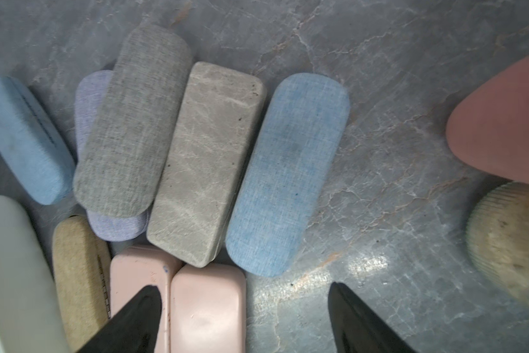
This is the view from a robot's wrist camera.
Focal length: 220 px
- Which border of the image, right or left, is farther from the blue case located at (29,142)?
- Right
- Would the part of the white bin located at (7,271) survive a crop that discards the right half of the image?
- Yes
